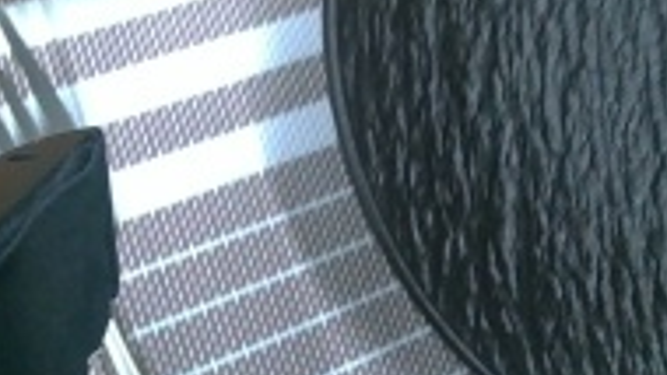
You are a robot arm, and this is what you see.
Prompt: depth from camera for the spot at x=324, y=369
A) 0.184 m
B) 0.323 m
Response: A)

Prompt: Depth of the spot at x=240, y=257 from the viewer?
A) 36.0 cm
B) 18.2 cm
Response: B)

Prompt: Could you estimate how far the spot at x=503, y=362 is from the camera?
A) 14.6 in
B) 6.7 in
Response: B)

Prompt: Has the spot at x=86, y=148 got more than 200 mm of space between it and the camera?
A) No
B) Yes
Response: A)

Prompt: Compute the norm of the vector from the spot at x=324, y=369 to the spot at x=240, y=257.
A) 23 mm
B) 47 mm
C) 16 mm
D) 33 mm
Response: D)

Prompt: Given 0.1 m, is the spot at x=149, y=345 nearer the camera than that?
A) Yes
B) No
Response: B)

